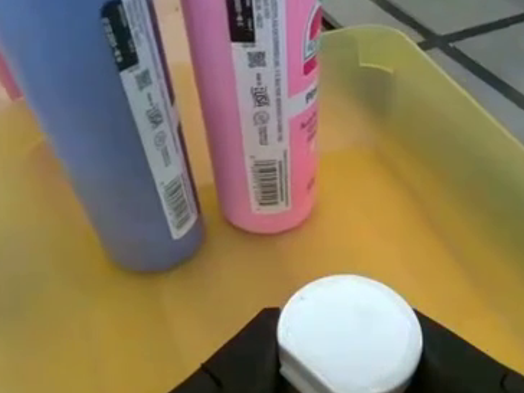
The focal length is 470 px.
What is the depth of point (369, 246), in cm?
22.7
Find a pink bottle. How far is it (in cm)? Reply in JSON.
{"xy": [252, 30], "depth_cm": 14.9}
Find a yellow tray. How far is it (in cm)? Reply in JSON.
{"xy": [448, 218], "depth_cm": 22.9}
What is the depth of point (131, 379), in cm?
18.7
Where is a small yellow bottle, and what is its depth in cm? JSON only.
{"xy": [349, 327], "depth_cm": 8.7}
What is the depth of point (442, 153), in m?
0.221
